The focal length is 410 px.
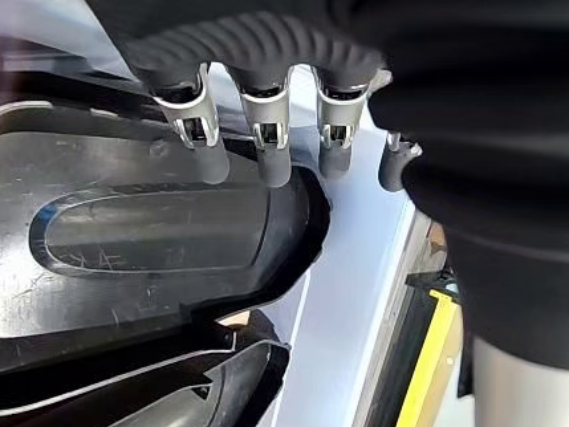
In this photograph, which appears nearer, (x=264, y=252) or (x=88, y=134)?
(x=88, y=134)

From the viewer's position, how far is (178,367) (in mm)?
283

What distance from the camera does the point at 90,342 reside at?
25.4cm

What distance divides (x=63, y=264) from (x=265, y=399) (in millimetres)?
251

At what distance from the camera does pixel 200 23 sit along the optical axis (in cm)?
8.3

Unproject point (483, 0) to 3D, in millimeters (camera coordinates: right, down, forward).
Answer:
(22, -23, 49)

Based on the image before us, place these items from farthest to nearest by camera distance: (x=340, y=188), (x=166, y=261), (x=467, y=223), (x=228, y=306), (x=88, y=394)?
(x=340, y=188)
(x=228, y=306)
(x=166, y=261)
(x=88, y=394)
(x=467, y=223)

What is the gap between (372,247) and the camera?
1.336 feet

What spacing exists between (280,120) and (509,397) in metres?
0.123

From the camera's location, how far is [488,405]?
6.3cm

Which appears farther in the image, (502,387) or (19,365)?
(19,365)

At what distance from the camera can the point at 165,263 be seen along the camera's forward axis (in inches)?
11.65

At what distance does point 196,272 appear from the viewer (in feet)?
1.051

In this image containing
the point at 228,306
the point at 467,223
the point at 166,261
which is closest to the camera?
the point at 467,223

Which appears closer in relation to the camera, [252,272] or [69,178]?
[69,178]

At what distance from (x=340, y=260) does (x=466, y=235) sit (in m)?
0.365

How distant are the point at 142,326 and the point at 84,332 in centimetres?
4.0

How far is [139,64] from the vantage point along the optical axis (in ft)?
0.343

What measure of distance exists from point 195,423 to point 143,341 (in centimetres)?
11.5

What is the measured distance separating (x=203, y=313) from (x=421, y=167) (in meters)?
0.281

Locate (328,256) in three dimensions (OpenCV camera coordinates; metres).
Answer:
(0.045, 0.045, 0.426)

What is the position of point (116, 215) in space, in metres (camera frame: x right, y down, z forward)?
(-0.103, 0.002, 0.260)

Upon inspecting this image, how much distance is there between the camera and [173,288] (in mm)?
303
